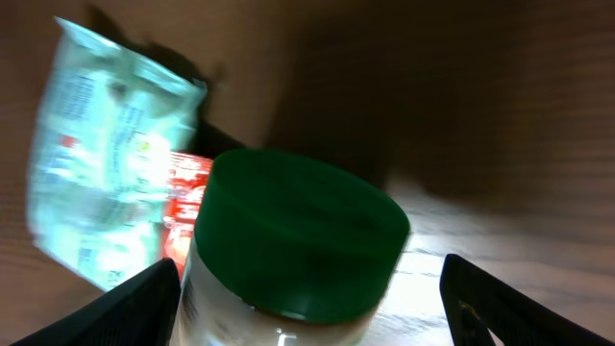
Which would a tape measure from the camera show a bigger reading for, the packet at (x=118, y=106) or the green-lidded jar? Answer: The packet.
If a detector's box for the packet at (x=118, y=106) landed squarely on the green-lidded jar, is the box displaced to the right or left of where it belongs? Answer: Right.
Which side of the image, left or right, is farther from the packet at (x=118, y=106)? Answer: Right.
